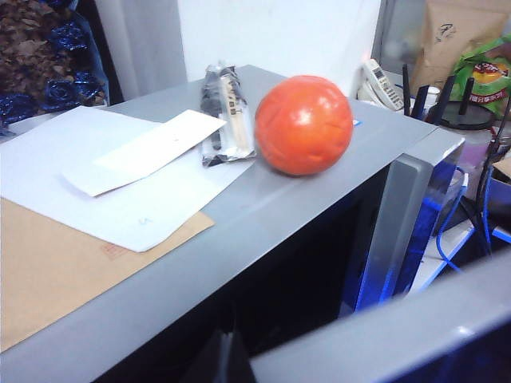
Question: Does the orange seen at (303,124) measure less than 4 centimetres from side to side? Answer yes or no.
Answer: no

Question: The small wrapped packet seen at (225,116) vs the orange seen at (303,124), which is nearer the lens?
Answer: the orange

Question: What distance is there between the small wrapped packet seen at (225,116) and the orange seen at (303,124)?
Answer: approximately 132 millimetres

